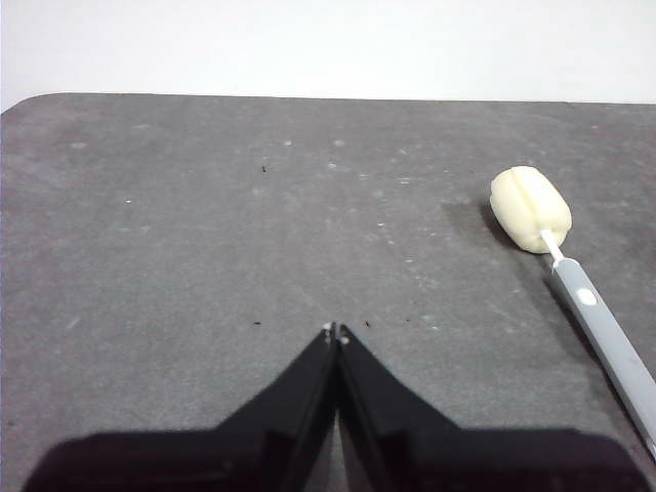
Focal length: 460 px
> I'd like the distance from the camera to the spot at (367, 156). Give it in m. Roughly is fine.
The spot at (367, 156) sits 0.54 meters from the camera.
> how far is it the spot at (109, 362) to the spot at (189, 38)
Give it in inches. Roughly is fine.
distance from the spot at (109, 362) to the spot at (189, 38) is roughly 21 inches
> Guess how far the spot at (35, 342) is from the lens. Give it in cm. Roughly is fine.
Along the camera's viewing axis, the spot at (35, 342) is 28 centimeters out.
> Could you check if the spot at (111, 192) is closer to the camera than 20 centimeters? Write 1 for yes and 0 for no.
0
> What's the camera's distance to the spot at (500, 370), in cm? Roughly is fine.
The spot at (500, 370) is at a depth of 28 centimeters.
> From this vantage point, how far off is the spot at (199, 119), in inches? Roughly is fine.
The z-distance from the camera to the spot at (199, 119) is 24 inches.
